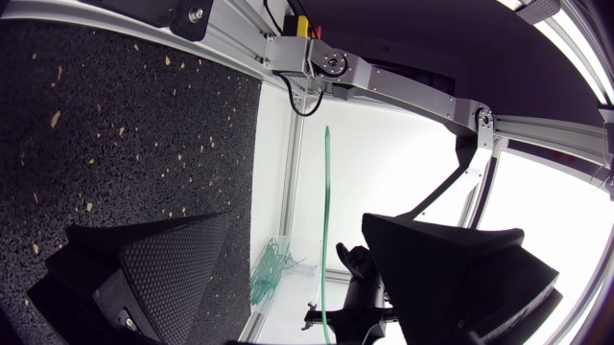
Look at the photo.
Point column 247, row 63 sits 24.1cm from the camera.
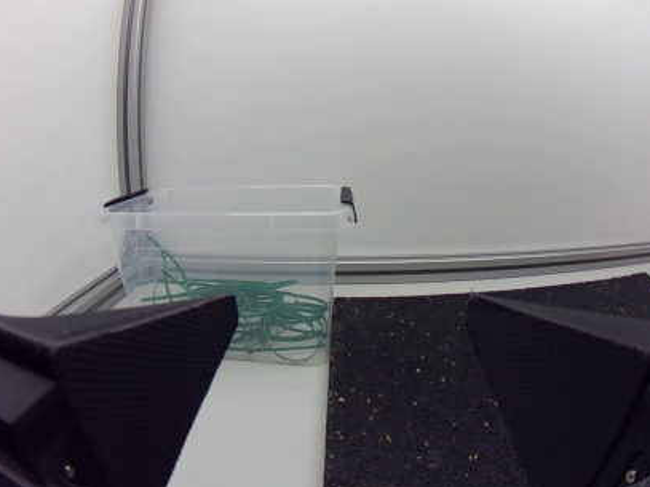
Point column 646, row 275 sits 48.8cm from the camera.
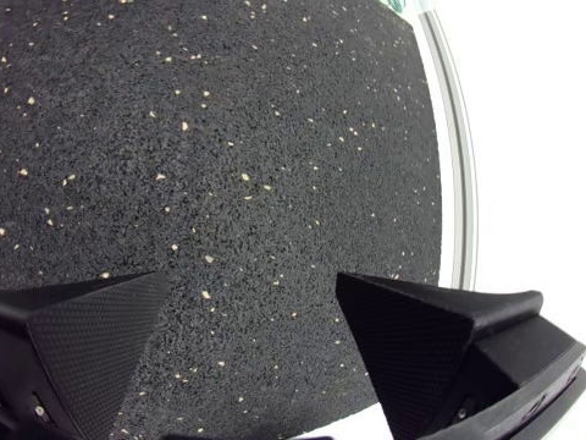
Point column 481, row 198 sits 41.9cm from the camera.
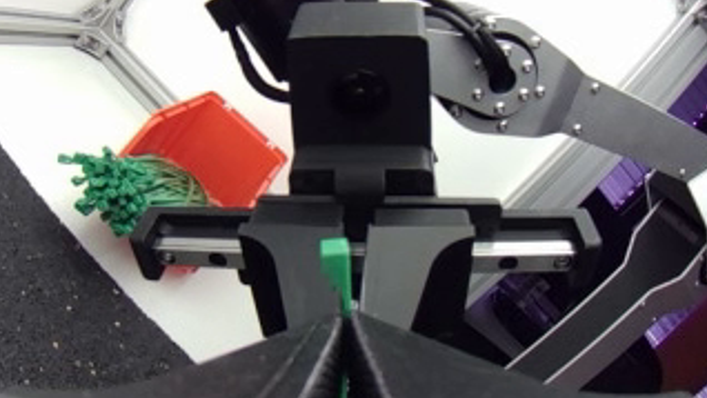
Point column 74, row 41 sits 71.1cm from the camera.
